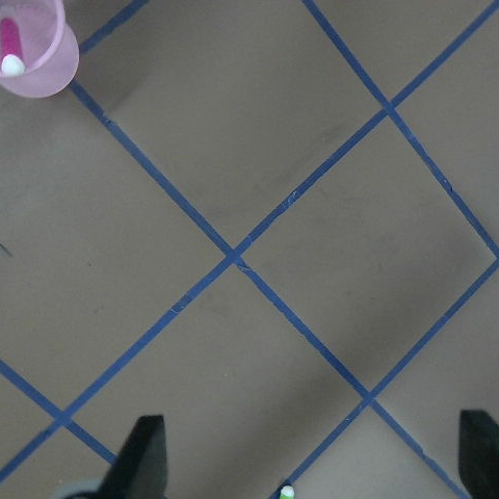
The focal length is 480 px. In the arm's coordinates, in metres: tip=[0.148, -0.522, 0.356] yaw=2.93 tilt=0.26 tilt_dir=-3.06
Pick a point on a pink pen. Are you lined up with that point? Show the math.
Pink pen: at (14, 67)
Where the gripper would land: (202, 292)
Offset right in the picture: about -0.143 m
Offset up in the picture: about 0.187 m
Picture right, in the arm's axes = (cos(yaw), sin(yaw)) = (cos(2.93), sin(2.93)) = (-0.978, 0.210)
Picture up, in the arm's axes = (-sin(yaw), cos(yaw)) = (-0.210, -0.978)
Move = offset right * picture right + offset up * picture up = -0.143 * (-0.978, 0.210) + 0.187 * (-0.210, -0.978) = (0.101, -0.213) m
Target = tip + move = (0.148, -0.522) + (0.101, -0.213) = (0.249, -0.735) m
Length of the move = sqrt(0.101^2 + (-0.213)^2) = 0.236 m
Lined up (within 0.02 m)? 0.236 >= 0.02, so no
